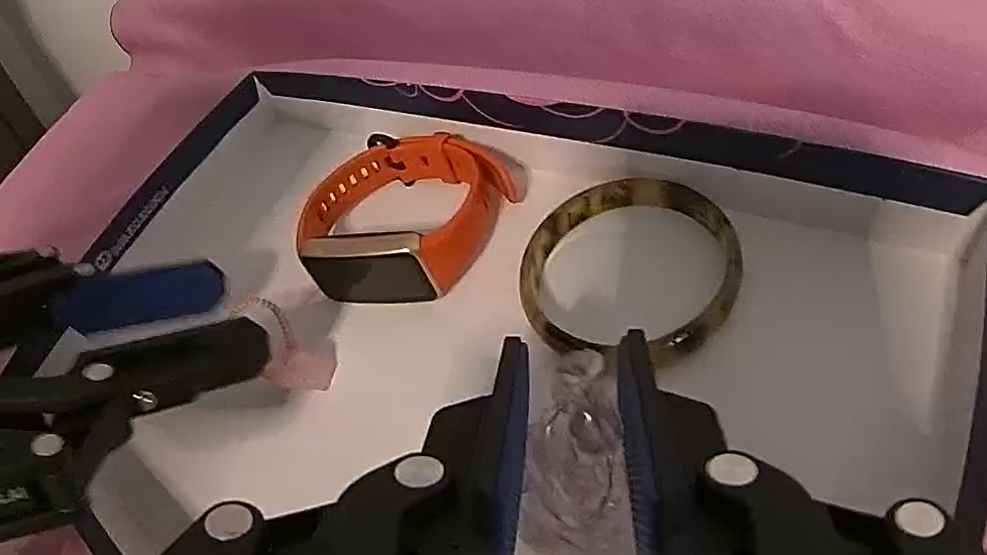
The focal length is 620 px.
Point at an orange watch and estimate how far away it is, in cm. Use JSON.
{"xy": [352, 267], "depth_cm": 17.5}
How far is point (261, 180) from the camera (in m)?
0.25
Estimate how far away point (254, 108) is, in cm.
26.4
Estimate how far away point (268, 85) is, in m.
0.26
